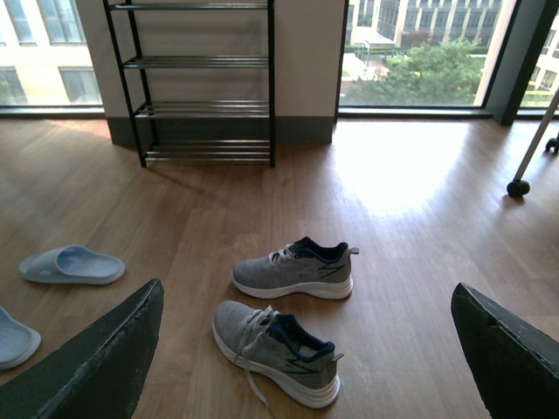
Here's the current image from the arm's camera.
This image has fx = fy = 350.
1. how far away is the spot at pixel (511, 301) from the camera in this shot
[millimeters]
Somewhere near 768 millimeters.
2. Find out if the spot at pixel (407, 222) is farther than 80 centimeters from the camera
yes
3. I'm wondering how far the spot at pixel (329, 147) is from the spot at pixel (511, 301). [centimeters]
About 97.0 centimeters, straight-line.
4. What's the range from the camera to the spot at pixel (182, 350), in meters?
Estimated at 0.669 meters.
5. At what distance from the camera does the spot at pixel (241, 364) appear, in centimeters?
It's roughly 61.5 centimeters from the lens.
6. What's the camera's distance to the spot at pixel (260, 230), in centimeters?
99.5 centimeters from the camera.
